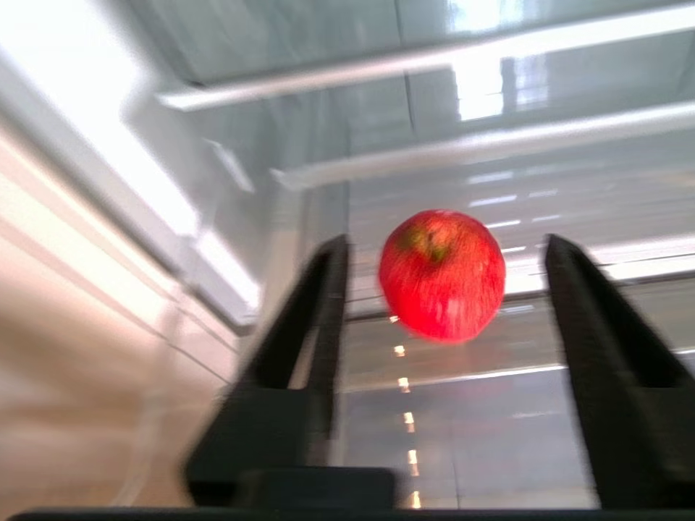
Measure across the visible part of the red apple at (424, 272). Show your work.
Real span ~ 7.3 cm
Endpoints: (380, 264), (503, 287)
Span in pixels = sqrt((503 - 380)**2 + (287 - 264)**2) = 125 px
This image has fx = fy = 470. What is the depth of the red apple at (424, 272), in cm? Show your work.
Depth = focal length * real span / span in pixels = 470 * 7.3 / 125 = 27.4 cm
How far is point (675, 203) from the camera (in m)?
0.339
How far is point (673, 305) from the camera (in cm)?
37.0
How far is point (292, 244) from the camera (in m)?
0.363
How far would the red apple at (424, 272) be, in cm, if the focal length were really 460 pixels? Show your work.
Depth = focal length * real span / span in pixels = 460 * 7.3 / 125 = 26.9 cm
